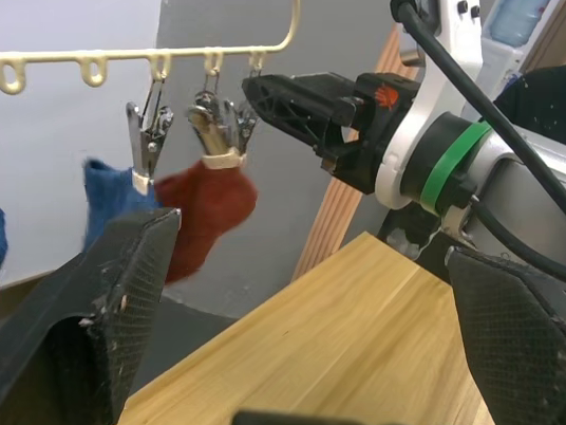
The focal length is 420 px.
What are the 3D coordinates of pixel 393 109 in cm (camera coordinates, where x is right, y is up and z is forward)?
(5.3, 4.9, 19.8)

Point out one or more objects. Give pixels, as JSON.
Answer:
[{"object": "rust-red sock", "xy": [205, 213]}]

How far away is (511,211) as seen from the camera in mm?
177

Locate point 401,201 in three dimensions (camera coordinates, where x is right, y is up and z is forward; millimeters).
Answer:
(60, 6, 211)

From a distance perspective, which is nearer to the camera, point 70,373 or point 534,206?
point 70,373

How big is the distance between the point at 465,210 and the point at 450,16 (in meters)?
0.085

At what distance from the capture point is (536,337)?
7.0cm

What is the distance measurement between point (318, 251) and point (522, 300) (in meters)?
0.625

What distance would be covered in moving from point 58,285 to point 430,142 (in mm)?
168

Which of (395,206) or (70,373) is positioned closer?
(70,373)

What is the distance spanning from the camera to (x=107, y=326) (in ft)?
0.200

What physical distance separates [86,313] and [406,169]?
16.6 centimetres

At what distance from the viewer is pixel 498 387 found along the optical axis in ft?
0.264

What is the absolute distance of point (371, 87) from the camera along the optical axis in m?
0.203

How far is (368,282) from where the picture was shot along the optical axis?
612mm

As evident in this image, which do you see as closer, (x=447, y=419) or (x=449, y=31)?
(x=449, y=31)

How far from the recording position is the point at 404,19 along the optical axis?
0.559 ft

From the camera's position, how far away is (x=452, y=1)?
17.4 cm
